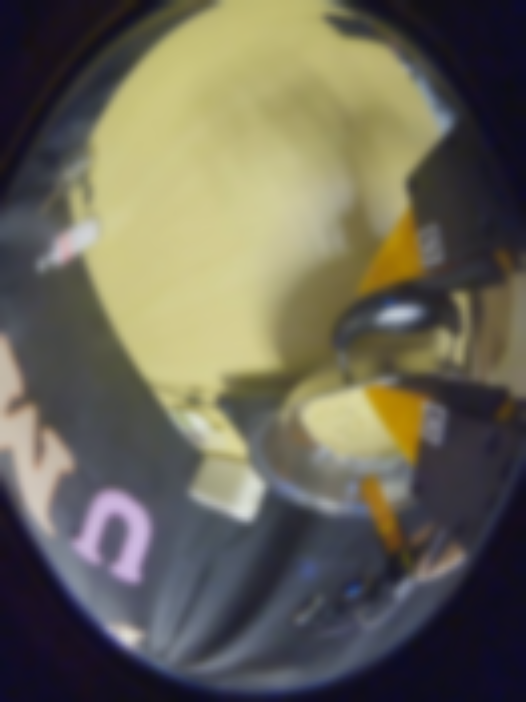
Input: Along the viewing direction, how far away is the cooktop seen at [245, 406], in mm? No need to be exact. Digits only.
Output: 389
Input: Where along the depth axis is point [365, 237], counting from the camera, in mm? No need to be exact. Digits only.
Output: 212
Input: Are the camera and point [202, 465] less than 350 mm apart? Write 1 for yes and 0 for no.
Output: 0
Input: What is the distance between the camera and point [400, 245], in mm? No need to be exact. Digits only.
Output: 83
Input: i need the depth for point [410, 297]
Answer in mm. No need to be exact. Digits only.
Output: 81
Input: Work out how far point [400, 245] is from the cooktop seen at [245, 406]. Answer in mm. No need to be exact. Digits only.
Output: 354
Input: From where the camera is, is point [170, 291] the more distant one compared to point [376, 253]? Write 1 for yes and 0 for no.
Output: 1
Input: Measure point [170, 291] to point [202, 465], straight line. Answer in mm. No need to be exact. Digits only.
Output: 578
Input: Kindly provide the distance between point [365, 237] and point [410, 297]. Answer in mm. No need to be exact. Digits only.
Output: 174
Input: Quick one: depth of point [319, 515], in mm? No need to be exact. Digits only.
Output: 741
